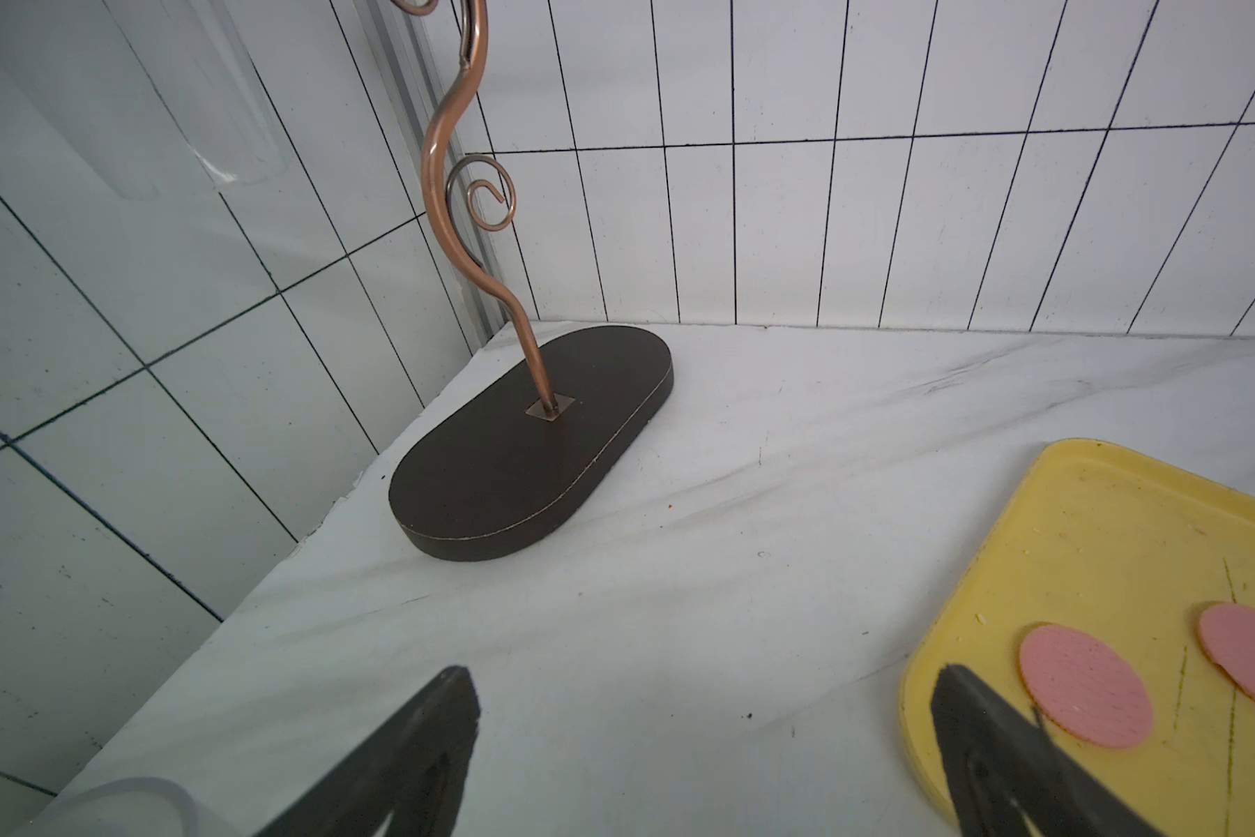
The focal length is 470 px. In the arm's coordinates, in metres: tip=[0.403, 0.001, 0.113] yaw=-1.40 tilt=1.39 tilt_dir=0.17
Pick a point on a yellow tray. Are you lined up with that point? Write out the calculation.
Yellow tray: at (1122, 542)
Spot straight below the gripper: (697, 830)
Error right in the image: about 0.203 m
Error up in the image: about 0.095 m
Image right, in the arm's axes = (cos(yaw), sin(yaw)) = (cos(-1.40), sin(-1.40)) = (0.170, -0.985)
Image up, in the arm's axes = (-sin(yaw), cos(yaw)) = (0.985, 0.170)
Move = error right * image right + error up * image up = 0.203 * (0.170, -0.985) + 0.095 * (0.985, 0.170) = (0.128, -0.184) m
Target = tip + move = (0.403, 0.001) + (0.128, -0.184) = (0.531, -0.183) m
Distance to move = sqrt(0.128^2 + (-0.184)^2) = 0.224 m
Lined up (within 0.02 m)? 0.224 >= 0.02, so no
